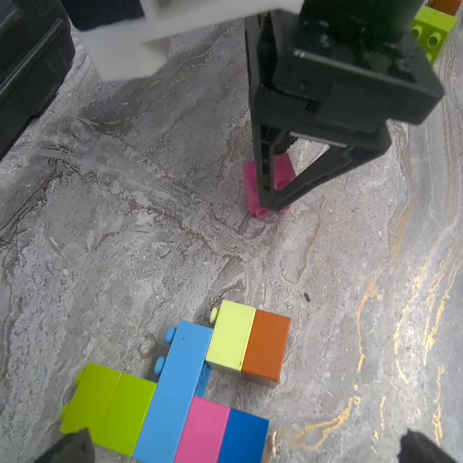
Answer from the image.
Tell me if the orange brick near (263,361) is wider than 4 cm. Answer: No.
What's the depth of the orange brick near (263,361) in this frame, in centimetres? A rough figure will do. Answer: I'd say 16 cm.
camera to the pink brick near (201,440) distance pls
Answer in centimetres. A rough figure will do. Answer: Close to 15 cm.
